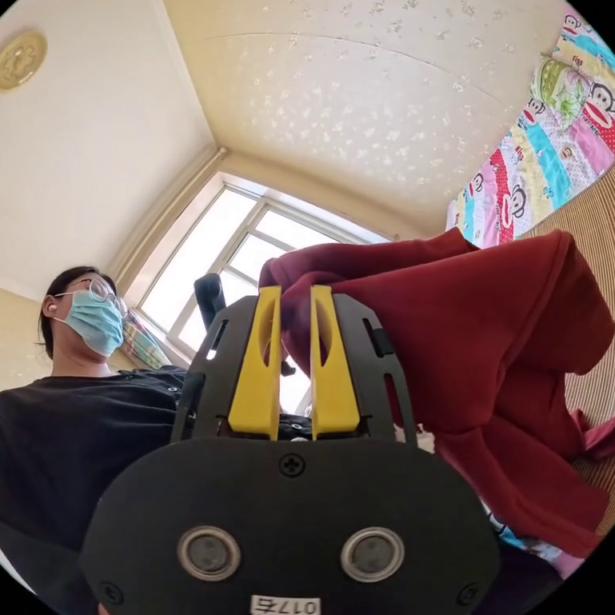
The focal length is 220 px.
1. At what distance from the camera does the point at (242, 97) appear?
136.8 cm.
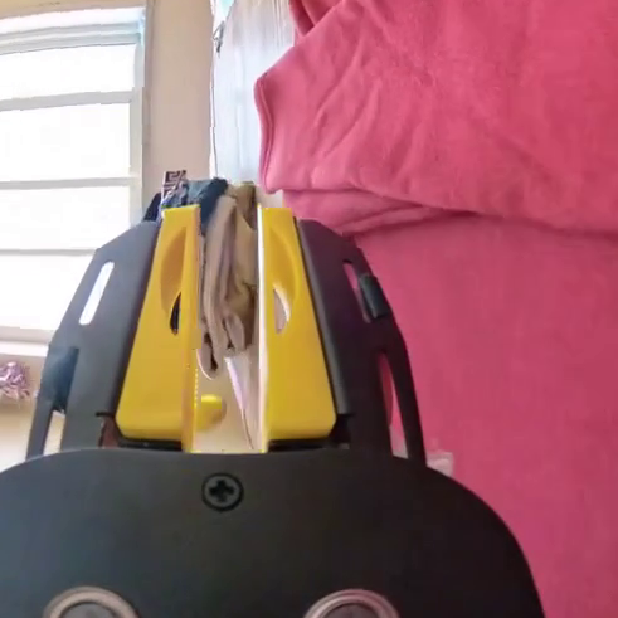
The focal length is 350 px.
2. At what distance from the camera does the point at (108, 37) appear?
119.6 cm.
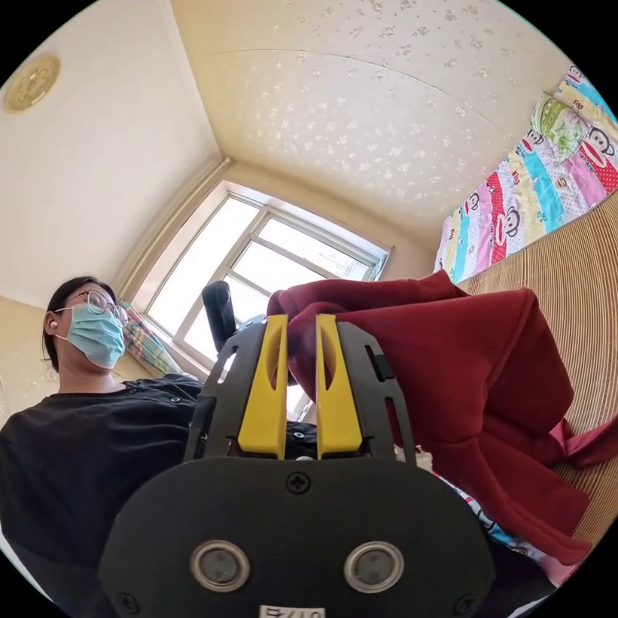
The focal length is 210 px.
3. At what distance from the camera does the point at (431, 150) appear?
107.1 cm.
